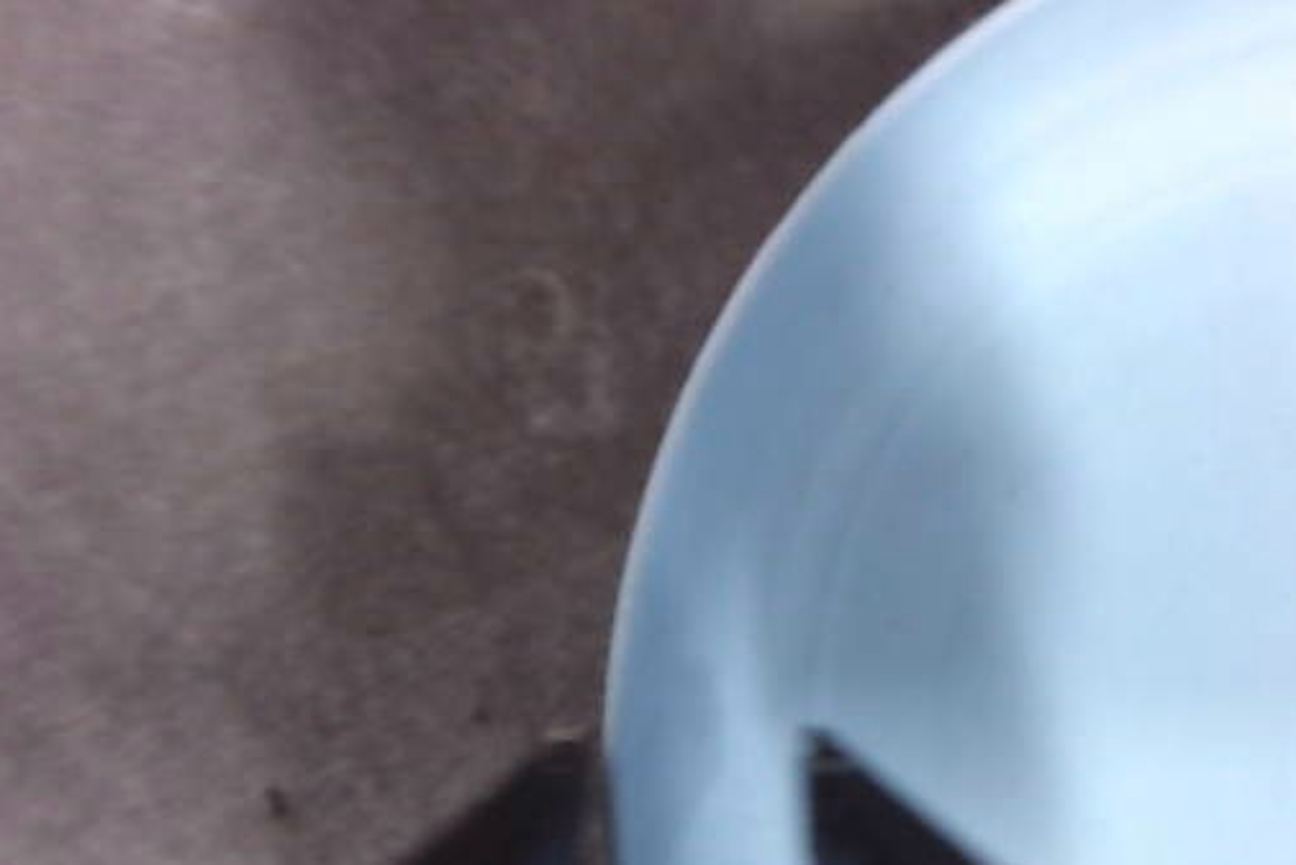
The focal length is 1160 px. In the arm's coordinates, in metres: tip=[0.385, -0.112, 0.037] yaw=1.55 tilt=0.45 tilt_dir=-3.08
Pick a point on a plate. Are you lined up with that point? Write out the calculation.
Plate: pixel (1071, 491)
Where the gripper would land: (698, 756)
Error right in the picture ≈ 0.049 m
Error up in the picture ≈ 0.034 m
Picture right, in the arm's axes = (cos(yaw), sin(yaw)) = (cos(1.55), sin(1.55)) = (0.021, 1.000)
Picture up, in the arm's axes = (-sin(yaw), cos(yaw)) = (-1.000, 0.021)
Move = error right × picture right + error up × picture up = 0.049 × (0.021, 1.000) + 0.034 × (-1.000, 0.021) = (-0.033, 0.050) m
New position = tip + move = (0.385, -0.112) + (-0.033, 0.050) = (0.352, -0.062) m
Length of the move = √((-0.033)² + 0.050²) = 0.060 m
Lined up (within 0.02 m)? 0.060 ≥ 0.02, so no
